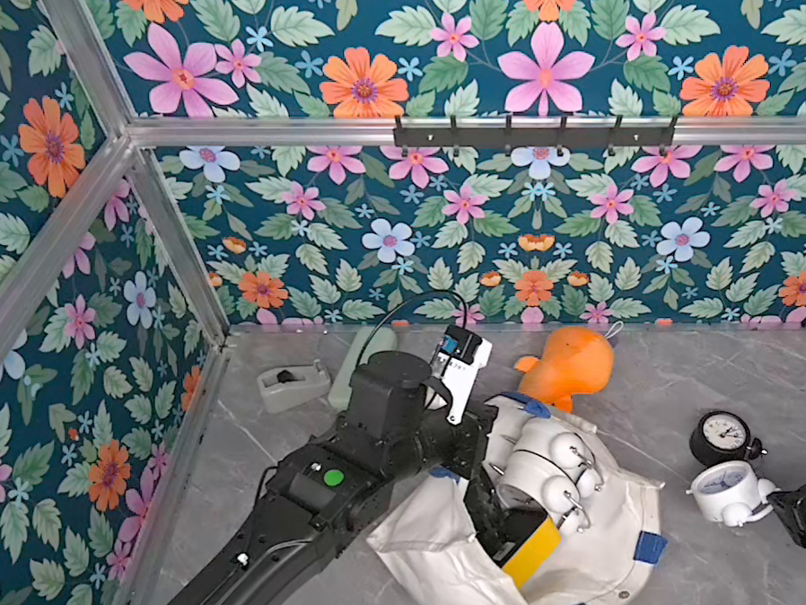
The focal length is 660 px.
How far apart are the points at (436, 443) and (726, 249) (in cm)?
74.4
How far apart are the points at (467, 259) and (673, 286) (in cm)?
38.2
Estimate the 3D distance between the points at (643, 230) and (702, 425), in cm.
34.2
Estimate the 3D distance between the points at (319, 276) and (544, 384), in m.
0.455
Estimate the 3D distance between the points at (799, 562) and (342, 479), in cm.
71.8
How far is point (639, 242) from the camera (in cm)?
112.5
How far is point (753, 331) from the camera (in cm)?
125.2
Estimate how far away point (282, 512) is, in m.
0.505
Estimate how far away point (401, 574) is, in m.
0.859
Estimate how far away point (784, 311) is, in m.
1.246
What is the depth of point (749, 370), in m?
1.165
